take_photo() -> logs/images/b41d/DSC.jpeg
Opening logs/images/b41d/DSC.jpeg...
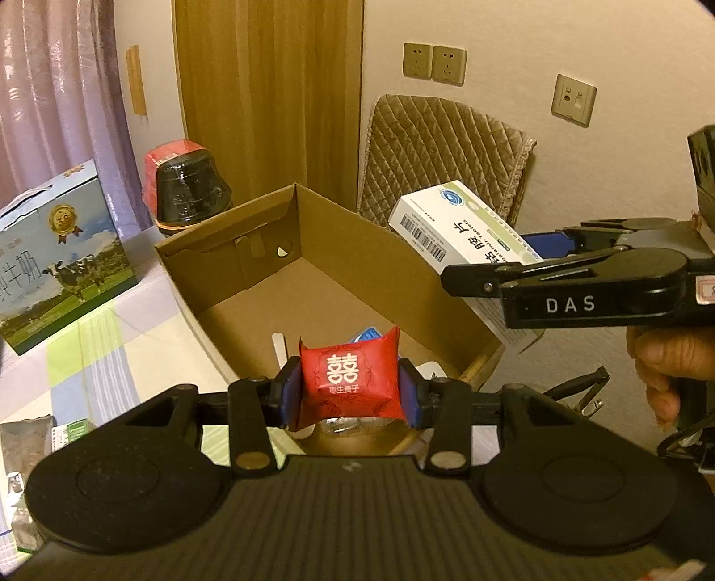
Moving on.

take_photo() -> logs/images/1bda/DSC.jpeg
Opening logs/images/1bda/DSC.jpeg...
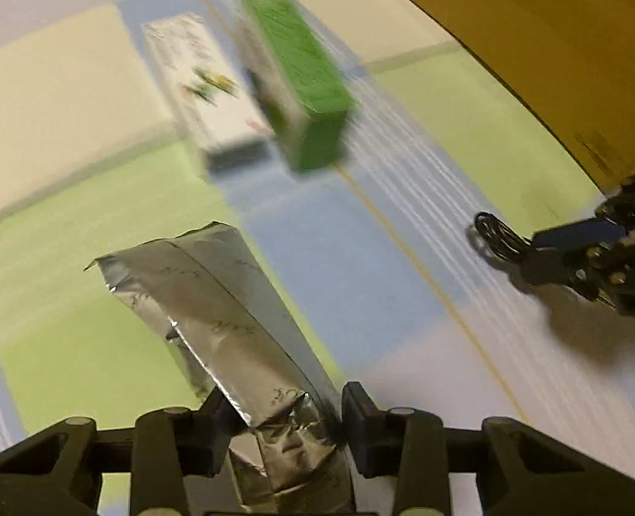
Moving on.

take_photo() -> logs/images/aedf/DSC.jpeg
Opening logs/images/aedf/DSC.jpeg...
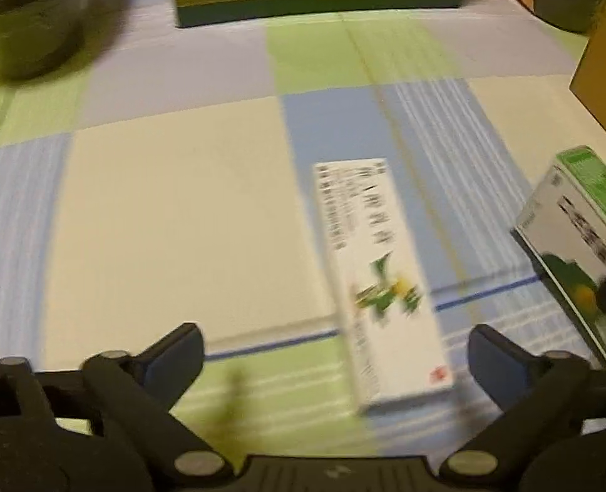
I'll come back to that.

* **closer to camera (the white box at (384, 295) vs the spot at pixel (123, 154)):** The white box at (384, 295)
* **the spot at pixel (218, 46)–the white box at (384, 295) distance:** 0.250 metres
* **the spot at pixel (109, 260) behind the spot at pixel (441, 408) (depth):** 0.037 metres
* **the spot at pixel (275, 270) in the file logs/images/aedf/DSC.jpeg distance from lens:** 0.233 metres
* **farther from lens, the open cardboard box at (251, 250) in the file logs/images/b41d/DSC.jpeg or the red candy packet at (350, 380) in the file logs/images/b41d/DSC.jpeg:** The open cardboard box
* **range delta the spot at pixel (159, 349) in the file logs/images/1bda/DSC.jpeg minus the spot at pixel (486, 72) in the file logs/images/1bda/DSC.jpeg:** -0.144 metres
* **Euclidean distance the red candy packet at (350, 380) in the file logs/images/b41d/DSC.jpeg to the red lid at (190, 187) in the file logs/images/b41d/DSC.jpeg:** 0.402 metres
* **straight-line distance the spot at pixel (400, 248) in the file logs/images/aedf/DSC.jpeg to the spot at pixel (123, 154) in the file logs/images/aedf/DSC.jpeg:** 0.178 metres
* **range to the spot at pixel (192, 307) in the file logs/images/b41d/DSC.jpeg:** 0.412 metres
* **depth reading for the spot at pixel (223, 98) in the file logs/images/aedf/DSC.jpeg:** 0.305 metres
